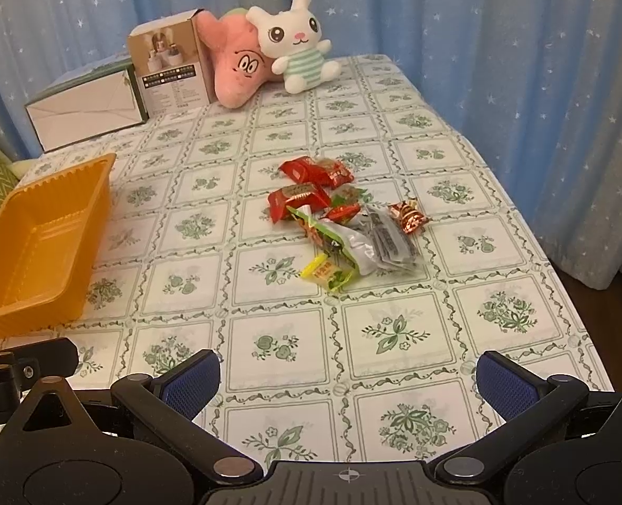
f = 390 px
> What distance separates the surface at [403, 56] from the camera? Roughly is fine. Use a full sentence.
The surface at [403, 56] has a depth from the camera of 34 inches.
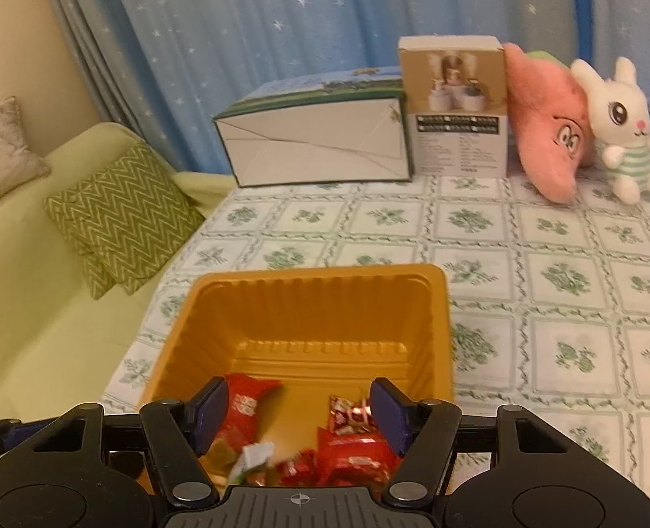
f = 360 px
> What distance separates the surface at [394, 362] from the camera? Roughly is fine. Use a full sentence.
The surface at [394, 362] has a depth from the camera of 12 inches.
